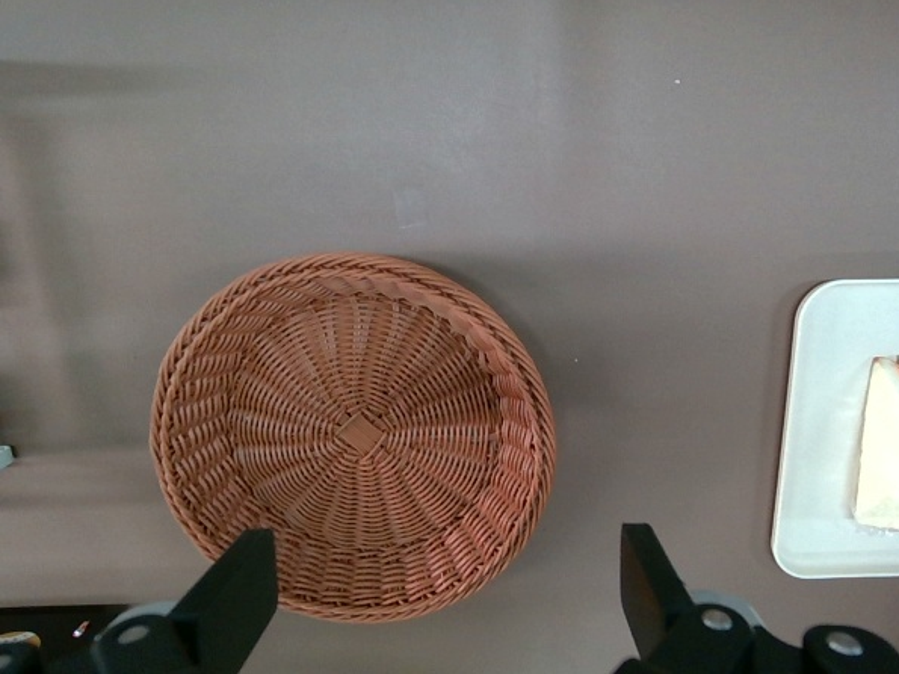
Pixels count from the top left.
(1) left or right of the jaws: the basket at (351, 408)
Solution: Left
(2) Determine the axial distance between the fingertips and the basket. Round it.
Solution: Approx. 30 centimeters
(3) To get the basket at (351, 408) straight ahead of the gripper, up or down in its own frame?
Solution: Down
